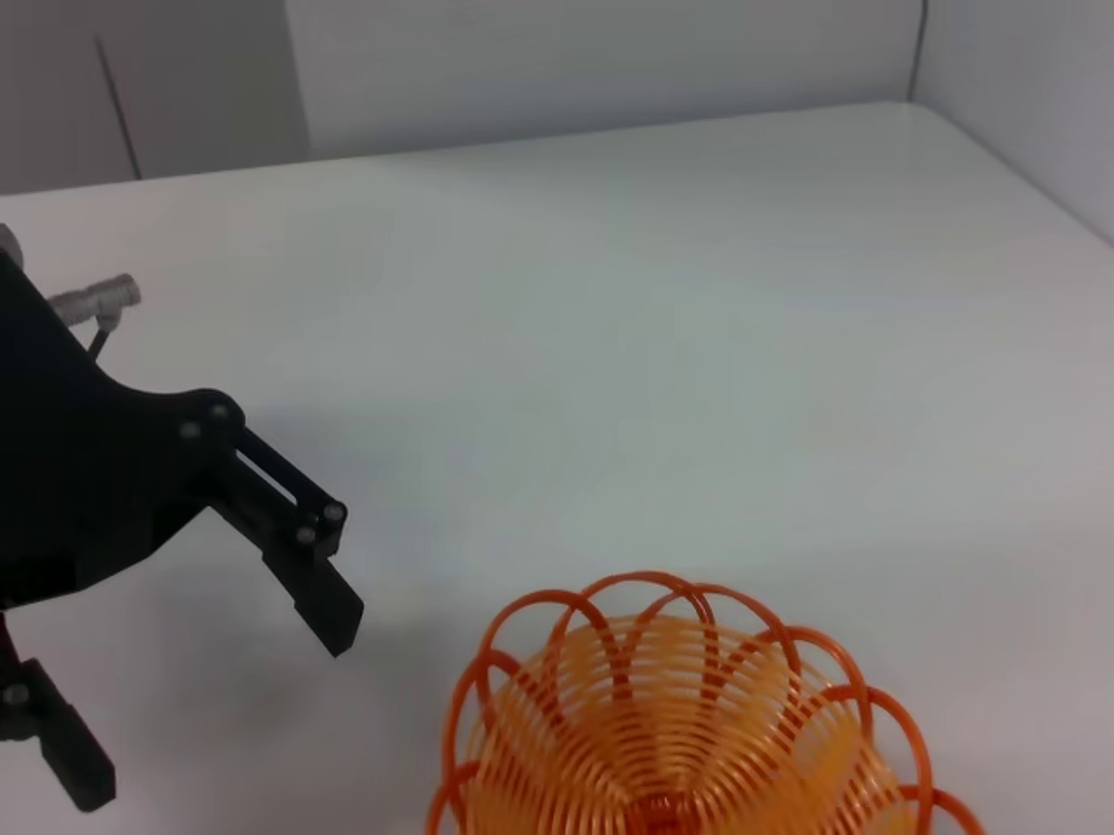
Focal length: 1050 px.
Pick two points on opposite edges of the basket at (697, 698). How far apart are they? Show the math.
True size ~ 11.7 cm
Edge pixels: (449, 702), (899, 702)
Size in the image = 899 - 449 = 450 px
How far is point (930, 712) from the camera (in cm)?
32.6
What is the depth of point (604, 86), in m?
0.693
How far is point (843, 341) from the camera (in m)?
0.489
